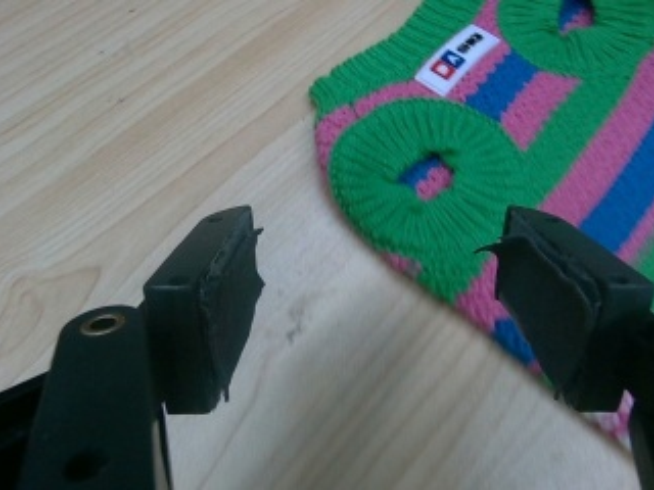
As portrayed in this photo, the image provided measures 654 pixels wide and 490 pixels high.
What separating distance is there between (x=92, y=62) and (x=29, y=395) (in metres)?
0.170

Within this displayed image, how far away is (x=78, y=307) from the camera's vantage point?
0.472 ft

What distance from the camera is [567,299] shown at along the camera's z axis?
76 mm

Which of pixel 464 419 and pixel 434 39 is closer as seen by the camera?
pixel 464 419

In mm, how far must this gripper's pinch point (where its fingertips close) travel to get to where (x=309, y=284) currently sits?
39

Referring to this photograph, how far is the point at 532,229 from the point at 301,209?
0.274 ft

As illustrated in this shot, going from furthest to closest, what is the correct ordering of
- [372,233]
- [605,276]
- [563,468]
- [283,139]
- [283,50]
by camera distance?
[283,50] > [283,139] > [372,233] > [563,468] > [605,276]

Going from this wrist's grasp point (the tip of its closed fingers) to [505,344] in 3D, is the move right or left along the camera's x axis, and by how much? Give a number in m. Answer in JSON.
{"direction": "right", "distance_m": 0.037}

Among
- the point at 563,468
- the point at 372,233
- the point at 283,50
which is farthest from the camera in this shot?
the point at 283,50

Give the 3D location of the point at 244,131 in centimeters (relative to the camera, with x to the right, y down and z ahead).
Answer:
(-3.1, -4.3, 17.1)

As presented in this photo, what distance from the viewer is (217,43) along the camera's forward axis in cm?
19.3

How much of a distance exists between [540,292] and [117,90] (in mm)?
177

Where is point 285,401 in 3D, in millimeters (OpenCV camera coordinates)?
(-12, 45, 127)

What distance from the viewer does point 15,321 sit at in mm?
143

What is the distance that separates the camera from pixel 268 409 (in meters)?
0.127

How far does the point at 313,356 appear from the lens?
0.434ft

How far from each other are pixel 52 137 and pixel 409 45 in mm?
145

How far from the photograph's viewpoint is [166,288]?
73mm

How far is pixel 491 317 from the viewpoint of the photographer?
0.427 ft

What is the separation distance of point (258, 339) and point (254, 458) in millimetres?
33

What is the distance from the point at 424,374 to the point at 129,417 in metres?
0.091

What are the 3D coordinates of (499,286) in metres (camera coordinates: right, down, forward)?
(0.041, 0.010, 0.104)

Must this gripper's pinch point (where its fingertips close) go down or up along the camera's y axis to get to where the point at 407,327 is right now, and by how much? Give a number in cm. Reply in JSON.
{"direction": "down", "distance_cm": 2.3}

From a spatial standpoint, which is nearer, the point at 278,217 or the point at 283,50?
the point at 278,217

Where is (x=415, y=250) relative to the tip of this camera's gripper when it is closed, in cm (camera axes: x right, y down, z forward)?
(1.3, 0.0, 2.9)

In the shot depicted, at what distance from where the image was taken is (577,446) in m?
0.117

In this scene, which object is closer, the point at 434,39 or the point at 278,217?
the point at 278,217
